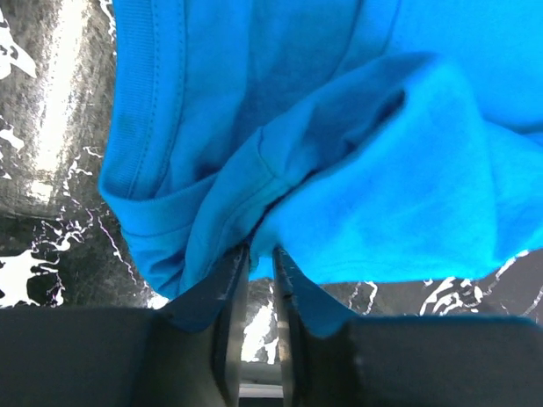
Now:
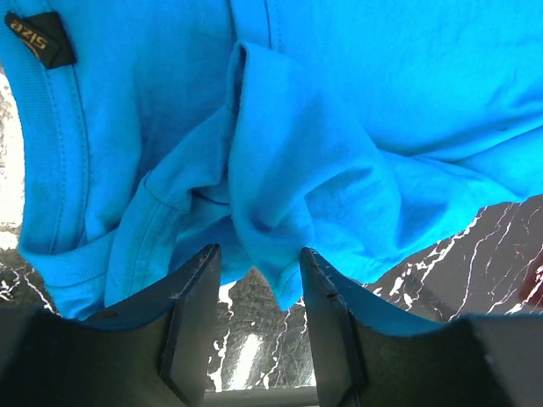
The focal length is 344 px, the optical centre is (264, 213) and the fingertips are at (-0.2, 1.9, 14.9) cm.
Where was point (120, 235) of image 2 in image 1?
[213, 193]
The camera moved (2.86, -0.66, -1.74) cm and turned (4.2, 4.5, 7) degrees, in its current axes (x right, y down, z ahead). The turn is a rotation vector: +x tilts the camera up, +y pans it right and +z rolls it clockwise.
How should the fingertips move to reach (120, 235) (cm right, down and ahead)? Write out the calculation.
Same point in image 1: (213, 193)
Lens distortion: small
Without the rotation = (213, 193) rotated by (-4.2, -4.5, -7) degrees = (185, 226)
Parallax in x = 185 − 120 = 65 px
Pixels from centre = 185 − 264 = -79 px
Depth = (focal length × move right − pixels from centre × move ahead) ÷ parallax = (344 × 2.86 − (-79) × (-1.74)) ÷ 65 = (983.84 − 137.46) ÷ 65 = 846.38 ÷ 65 = 13.0 cm
Right of the camera = (x − centre x) × depth ÷ focal length = (120 − 264) × 13.0 ÷ 344 = -5.4 cm
Down from the camera = (y − centre y) × depth ÷ focal length = (235 − 213) × 13.0 ÷ 344 = 0.8 cm
From the fingertips = (right, down, depth) − fingertips = (-5.4, 0.8, 13.0) − (-0.2, 1.9, 14.9) = (-5.2, -1.1, -1.9) cm
Would the fingertips close on that exact spot? no
